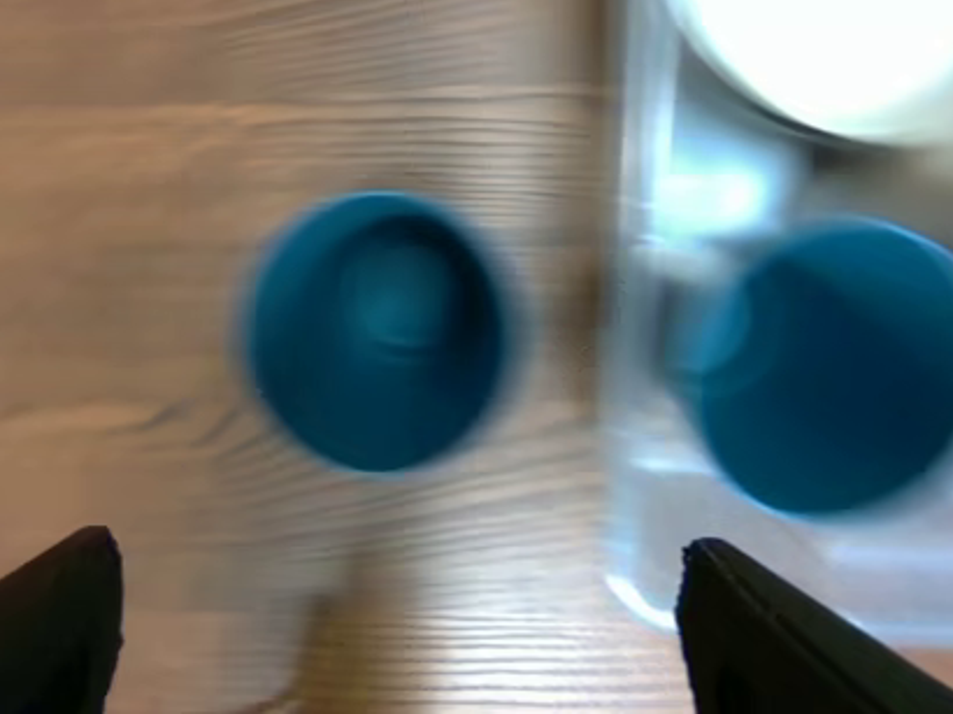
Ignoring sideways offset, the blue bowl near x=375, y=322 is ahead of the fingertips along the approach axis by 278 millimeters.
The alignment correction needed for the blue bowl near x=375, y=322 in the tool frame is 17 millimeters to the left and 113 millimeters down.
